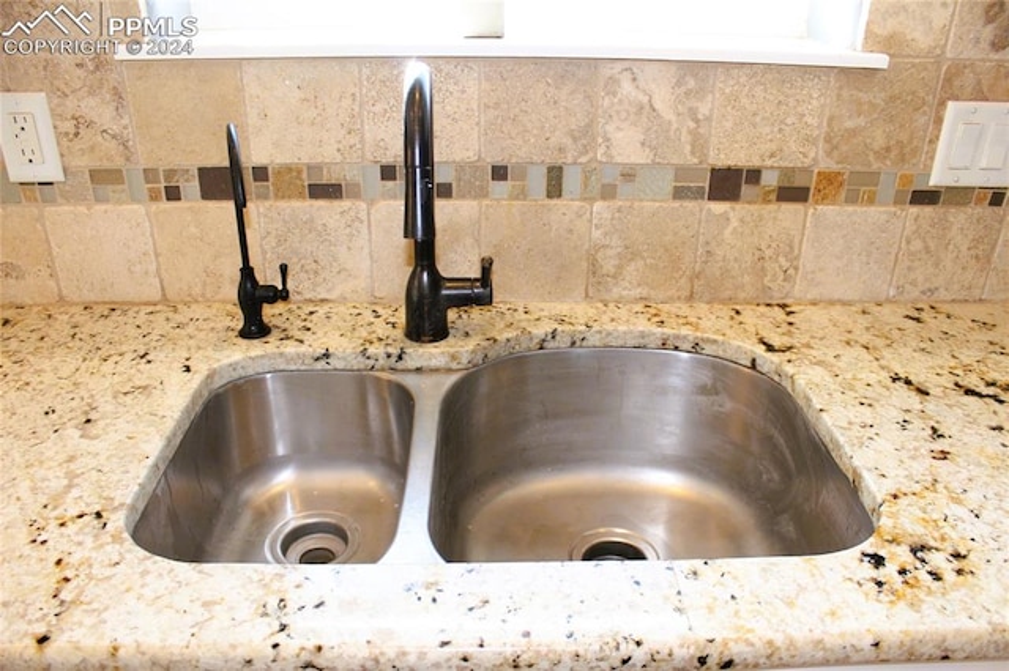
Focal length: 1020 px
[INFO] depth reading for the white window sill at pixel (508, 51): 1.27 meters.
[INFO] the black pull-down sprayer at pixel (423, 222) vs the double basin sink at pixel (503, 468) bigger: The double basin sink.
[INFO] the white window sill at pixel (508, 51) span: 0.97 meters.
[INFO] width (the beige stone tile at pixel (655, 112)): 0.14 meters.
